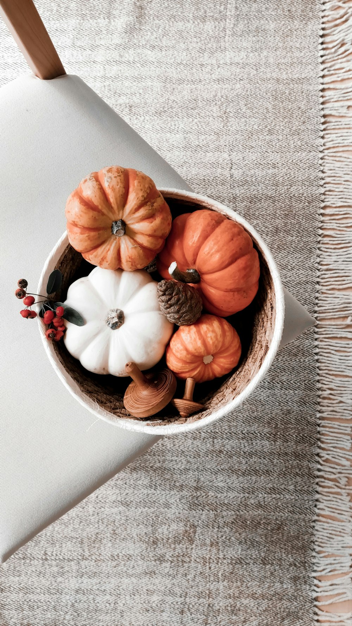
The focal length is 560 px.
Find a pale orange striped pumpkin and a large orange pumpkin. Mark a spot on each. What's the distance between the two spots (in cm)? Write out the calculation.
Pale orange striped pumpkin: pixel (117, 219), depth ≈ 53.9 cm
Large orange pumpkin: pixel (213, 260), depth ≈ 55.5 cm
Difference across the image ≈ 10.1 cm
Depth difference = 55.5 - 53.9 = 1.6 cm
Straight-line distance = √(difference across the image² + depth difference²) = √(10.1² + 1.6²) = 10.2 cm
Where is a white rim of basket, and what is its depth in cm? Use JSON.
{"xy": [218, 412], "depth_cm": 53.8}
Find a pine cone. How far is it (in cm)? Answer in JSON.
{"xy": [179, 302], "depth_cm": 53.3}
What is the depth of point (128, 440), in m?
0.630
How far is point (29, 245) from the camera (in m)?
0.652
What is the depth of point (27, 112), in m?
0.659
